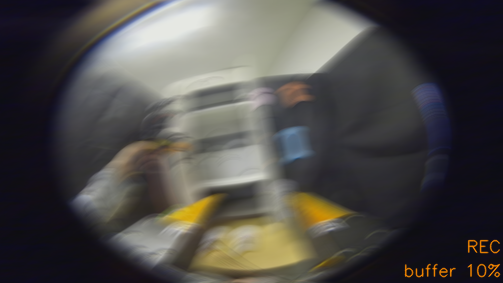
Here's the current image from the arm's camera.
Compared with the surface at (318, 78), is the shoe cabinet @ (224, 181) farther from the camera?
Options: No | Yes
No

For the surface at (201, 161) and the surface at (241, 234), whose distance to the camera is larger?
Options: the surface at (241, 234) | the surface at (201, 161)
the surface at (201, 161)

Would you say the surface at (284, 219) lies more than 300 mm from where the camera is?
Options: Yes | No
Yes

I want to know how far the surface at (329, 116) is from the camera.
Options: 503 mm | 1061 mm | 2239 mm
1061 mm

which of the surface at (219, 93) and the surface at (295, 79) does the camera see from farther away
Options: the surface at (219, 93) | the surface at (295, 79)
the surface at (295, 79)

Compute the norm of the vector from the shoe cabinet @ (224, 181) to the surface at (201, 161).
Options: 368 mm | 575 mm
368 mm

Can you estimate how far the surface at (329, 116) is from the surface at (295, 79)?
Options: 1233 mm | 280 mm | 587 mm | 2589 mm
587 mm

